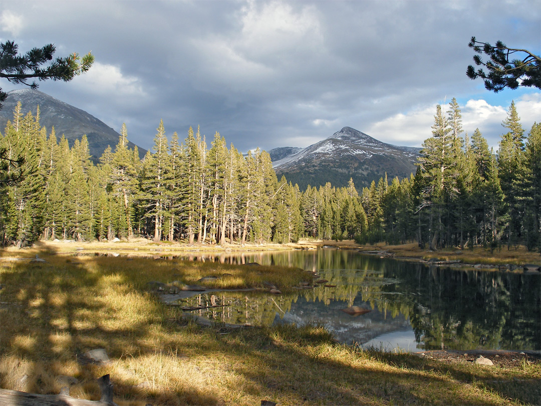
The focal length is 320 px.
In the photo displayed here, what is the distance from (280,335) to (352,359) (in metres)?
2.52

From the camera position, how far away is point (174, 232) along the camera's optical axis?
7075 centimetres

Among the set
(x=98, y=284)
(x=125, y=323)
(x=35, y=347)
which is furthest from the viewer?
(x=98, y=284)

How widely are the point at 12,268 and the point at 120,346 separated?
555 inches

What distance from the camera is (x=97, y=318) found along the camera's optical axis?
9.77m

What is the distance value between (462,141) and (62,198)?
244ft

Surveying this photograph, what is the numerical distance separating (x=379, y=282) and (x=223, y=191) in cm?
3665

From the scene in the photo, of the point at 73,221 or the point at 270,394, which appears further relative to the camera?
the point at 73,221

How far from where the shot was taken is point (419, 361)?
8.78m

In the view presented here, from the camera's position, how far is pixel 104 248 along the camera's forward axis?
43.8m

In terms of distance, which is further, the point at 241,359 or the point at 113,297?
the point at 113,297

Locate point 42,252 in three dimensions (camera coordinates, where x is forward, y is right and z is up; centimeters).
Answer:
(3148, -2236, -489)

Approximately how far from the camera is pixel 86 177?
78375mm

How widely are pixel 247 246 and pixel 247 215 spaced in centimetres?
677

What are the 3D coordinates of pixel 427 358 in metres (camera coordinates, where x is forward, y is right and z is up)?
(9.37, 4.58, -4.52)

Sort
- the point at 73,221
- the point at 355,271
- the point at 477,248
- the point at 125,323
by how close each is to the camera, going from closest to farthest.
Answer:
1. the point at 125,323
2. the point at 355,271
3. the point at 477,248
4. the point at 73,221

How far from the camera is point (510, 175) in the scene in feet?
156

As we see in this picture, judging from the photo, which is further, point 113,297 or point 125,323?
point 113,297

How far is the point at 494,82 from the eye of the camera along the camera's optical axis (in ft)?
32.0

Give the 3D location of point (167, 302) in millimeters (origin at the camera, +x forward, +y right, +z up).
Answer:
(14156, -4537, -4404)

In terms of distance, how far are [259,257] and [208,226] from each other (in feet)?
68.8

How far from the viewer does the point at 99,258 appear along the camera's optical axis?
26562 millimetres

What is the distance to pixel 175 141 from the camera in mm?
61344
